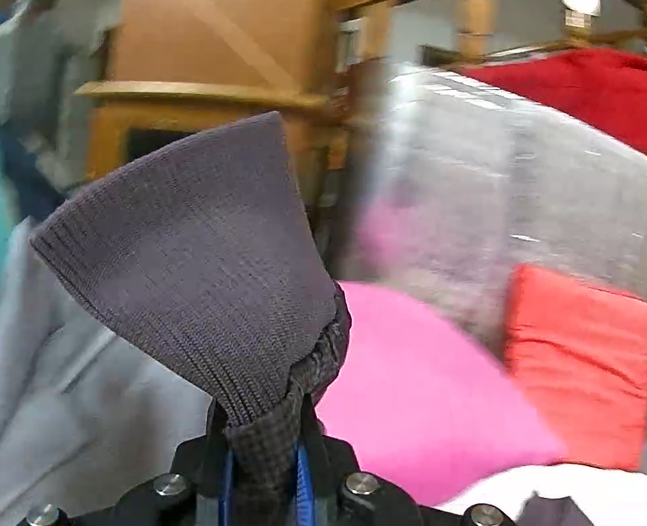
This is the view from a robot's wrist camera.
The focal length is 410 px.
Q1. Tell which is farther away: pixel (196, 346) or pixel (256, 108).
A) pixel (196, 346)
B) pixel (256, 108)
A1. B)

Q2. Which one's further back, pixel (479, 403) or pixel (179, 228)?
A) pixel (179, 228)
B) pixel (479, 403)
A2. B)

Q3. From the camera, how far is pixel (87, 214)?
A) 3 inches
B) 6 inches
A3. A)

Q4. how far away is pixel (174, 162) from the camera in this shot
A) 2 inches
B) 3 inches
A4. B)

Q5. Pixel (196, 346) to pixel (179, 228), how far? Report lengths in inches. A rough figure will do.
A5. 1 inch

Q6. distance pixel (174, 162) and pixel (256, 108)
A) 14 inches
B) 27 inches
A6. B)

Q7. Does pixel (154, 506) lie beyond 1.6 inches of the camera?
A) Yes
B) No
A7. A)

